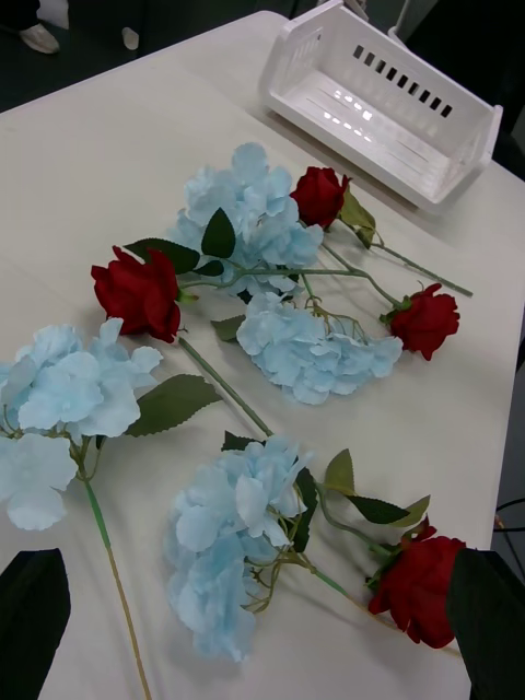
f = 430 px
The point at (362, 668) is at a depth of 341 mm.
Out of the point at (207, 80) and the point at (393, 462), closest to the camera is the point at (393, 462).
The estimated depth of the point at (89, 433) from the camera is 254 mm.
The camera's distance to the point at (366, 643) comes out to 352 mm.
